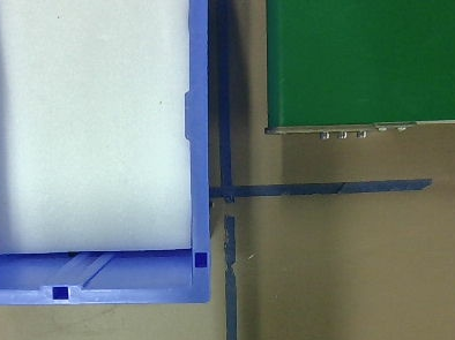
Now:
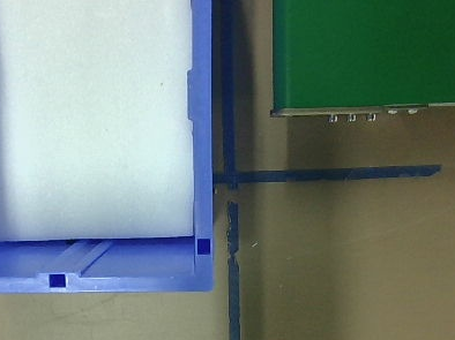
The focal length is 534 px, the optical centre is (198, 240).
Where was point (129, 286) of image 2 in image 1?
[129, 298]
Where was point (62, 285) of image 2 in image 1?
[65, 297]
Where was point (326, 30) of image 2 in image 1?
[317, 52]
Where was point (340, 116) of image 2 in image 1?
[332, 134]
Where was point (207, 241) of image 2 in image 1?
[204, 254]
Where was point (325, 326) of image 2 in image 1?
[319, 336]
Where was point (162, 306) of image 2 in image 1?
[161, 316]
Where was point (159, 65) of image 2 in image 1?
[158, 84]
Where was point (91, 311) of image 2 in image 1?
[92, 321]
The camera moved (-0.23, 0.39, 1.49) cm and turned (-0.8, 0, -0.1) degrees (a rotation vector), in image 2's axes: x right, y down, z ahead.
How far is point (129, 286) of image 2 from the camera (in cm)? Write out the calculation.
In image 1: (129, 298)
Lens distortion: small
Without the rotation = (129, 298) rotated by (0.8, 0, 0.1) degrees = (129, 290)
Disparity in y = 290 - 286 = 4 px, too small to triangulate
Depth by eye ~ 35.3 cm
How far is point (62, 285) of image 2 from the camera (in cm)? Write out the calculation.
In image 1: (65, 297)
Lens distortion: small
Without the rotation = (65, 297) rotated by (0.8, 0, 0.1) degrees = (65, 289)
Disparity in y = 289 - 285 = 4 px, too small to triangulate
Depth by eye ~ 35.3 cm
